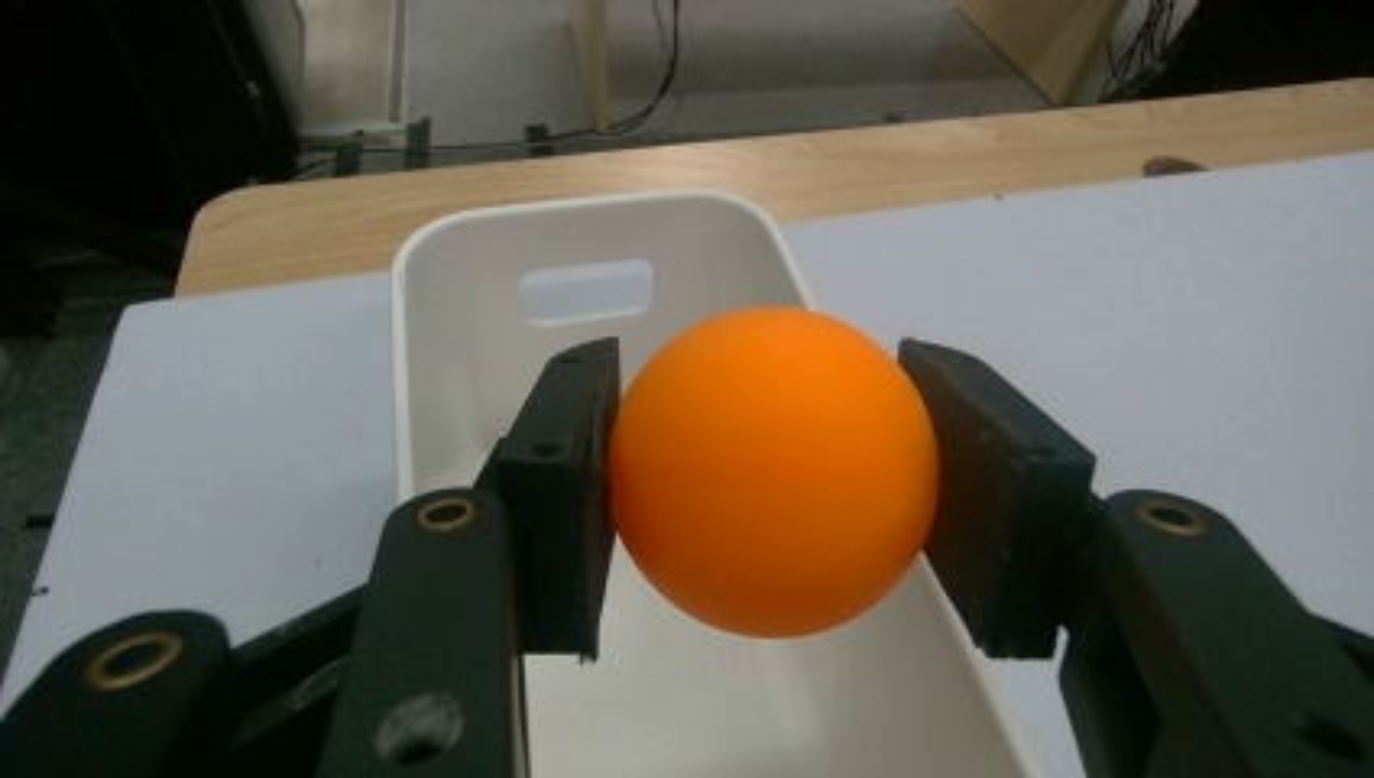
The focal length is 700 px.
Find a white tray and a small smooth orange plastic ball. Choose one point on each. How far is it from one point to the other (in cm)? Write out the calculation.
White tray: at (695, 721), depth ≈ 20.1 cm
Small smooth orange plastic ball: at (776, 458), depth ≈ 7.9 cm
Gap in the image plane ≈ 8.8 cm
Depth gap = 20.1 - 7.9 = 12.2 cm
Straight-line distance = √(gap in the image plane² + depth gap²) = √(8.8² + 12.2²) = 15.0 cm
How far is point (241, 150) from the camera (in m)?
1.282
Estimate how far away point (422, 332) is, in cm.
18.4
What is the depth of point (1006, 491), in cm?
7.5
